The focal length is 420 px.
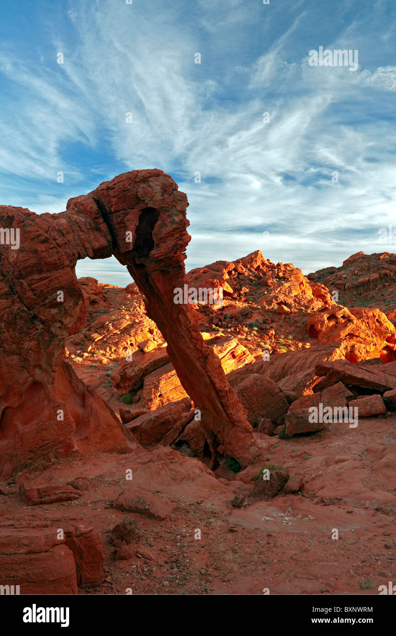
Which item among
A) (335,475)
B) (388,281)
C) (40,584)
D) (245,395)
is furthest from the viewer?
(388,281)

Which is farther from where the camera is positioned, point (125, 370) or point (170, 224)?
point (125, 370)

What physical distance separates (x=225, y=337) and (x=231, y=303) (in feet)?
36.9

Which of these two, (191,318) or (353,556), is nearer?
(353,556)

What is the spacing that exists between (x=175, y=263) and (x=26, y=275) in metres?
3.63

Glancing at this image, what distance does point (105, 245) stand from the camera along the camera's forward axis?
33.1ft

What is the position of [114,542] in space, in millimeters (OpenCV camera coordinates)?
(-1164, 3145, 5848)

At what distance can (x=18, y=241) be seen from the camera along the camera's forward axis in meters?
9.27

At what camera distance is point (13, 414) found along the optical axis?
9.87 meters

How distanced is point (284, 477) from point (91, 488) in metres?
3.87

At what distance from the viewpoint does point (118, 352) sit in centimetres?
2866

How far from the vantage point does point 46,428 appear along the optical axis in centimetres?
972

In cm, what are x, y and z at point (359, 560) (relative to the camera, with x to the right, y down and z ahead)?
(219, 328, 566)

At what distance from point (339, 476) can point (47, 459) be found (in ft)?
21.4

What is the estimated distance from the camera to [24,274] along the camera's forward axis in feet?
30.8

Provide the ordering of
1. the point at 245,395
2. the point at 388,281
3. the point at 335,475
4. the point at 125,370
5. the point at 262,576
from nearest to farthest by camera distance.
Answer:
1. the point at 262,576
2. the point at 335,475
3. the point at 245,395
4. the point at 125,370
5. the point at 388,281

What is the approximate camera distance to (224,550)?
19.5 feet

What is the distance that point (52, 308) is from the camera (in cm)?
977

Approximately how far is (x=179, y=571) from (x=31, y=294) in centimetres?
655

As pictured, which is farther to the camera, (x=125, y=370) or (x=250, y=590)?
(x=125, y=370)

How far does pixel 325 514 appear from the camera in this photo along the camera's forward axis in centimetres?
725

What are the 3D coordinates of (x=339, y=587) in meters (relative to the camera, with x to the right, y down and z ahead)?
(1.69, 3.22, 5.00)

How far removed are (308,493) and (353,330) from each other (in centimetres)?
1802
